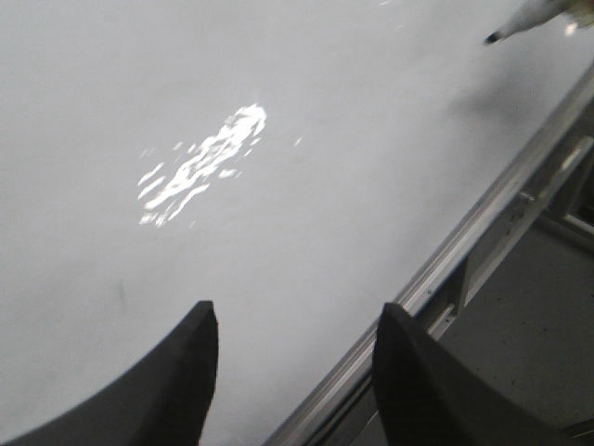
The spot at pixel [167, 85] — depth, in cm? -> It's 23.9 cm away.
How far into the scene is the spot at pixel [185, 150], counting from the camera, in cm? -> I'd estimate 24.6 cm.
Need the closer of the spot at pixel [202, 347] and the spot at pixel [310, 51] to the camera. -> Looks like the spot at pixel [202, 347].
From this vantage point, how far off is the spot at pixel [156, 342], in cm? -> About 24.5 cm from the camera.
